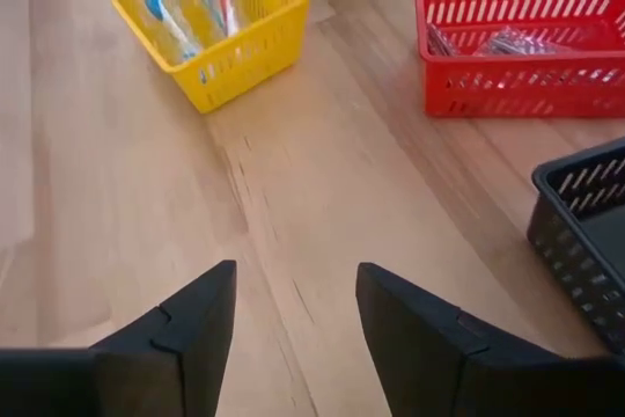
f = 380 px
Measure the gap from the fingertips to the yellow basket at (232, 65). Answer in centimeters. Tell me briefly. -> About 19.0 centimetres.
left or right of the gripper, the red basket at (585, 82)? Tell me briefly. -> From what I can see, right.
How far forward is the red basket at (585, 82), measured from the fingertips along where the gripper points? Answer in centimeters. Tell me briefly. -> Something like 12.0 centimetres.
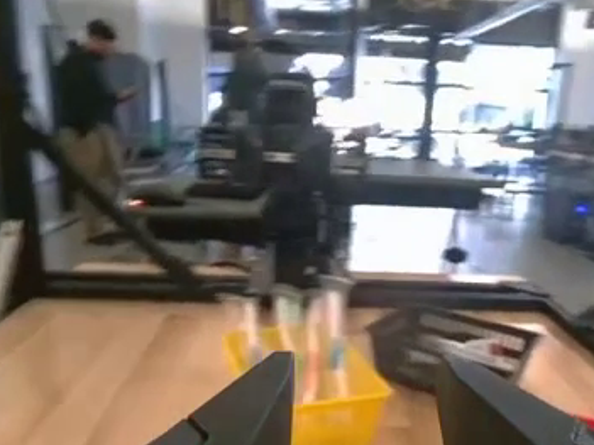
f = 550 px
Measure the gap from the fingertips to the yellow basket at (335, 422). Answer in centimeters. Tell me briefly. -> About 32.8 centimetres.
